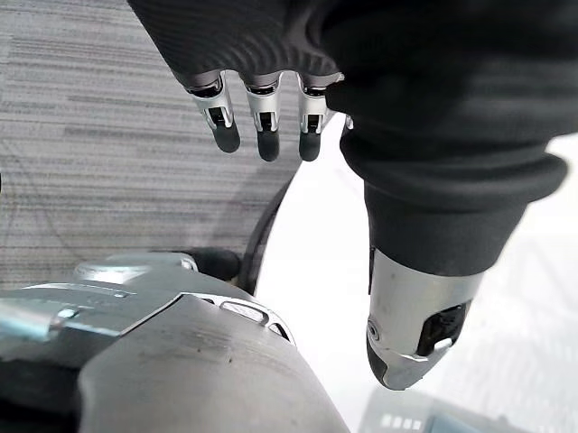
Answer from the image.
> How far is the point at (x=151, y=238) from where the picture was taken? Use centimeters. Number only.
67.5
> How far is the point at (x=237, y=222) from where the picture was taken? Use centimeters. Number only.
74.0
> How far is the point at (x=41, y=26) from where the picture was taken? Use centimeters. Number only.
67.3
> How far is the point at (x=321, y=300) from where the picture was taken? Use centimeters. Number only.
29.9
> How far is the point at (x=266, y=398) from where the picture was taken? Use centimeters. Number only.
11.6
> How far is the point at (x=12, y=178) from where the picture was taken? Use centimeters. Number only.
61.5
